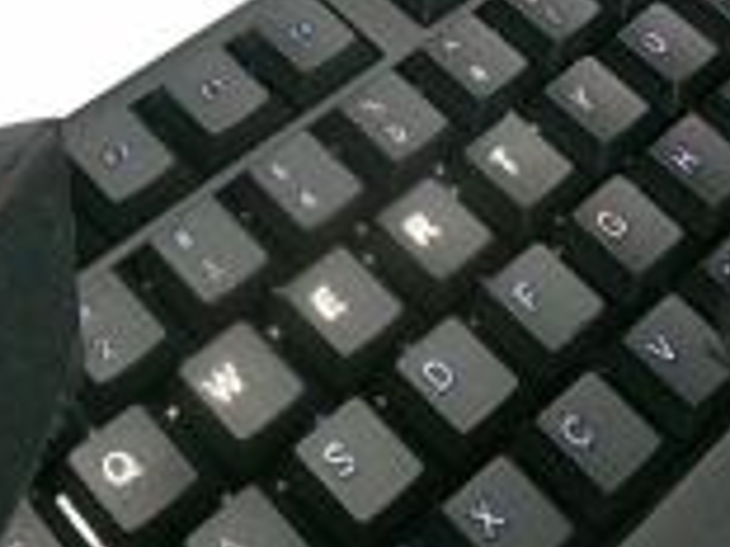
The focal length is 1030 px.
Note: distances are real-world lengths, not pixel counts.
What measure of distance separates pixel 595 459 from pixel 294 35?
0.084 meters

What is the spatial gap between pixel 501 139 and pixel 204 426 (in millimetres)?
66

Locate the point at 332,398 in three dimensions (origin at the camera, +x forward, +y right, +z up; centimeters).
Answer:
(14.6, -0.5, -1.8)

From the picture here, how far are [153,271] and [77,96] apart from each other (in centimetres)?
5.3

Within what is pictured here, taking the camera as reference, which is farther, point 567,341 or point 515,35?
point 515,35

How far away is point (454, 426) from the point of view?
14.1 centimetres

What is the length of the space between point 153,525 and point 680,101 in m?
0.110

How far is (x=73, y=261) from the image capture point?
0.110 meters

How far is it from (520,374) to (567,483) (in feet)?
0.055

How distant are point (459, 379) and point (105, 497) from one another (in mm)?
51

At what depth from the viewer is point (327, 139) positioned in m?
0.164

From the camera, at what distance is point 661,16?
179 mm

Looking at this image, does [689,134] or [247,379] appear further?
[689,134]

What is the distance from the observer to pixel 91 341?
0.143 meters

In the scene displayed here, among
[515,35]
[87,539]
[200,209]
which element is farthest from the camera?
[515,35]

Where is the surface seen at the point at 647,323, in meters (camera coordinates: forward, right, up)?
(0.152, 0.042, -0.007)

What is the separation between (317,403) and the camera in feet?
0.475

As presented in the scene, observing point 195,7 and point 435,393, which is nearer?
point 435,393

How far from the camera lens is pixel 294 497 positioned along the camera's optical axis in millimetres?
138

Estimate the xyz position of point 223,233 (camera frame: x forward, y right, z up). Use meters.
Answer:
(0.152, -0.021, 0.006)

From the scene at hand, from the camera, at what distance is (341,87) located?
172 mm

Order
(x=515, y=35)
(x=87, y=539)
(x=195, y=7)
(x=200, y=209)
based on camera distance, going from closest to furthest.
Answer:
(x=87, y=539)
(x=200, y=209)
(x=515, y=35)
(x=195, y=7)

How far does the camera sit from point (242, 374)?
14.2cm
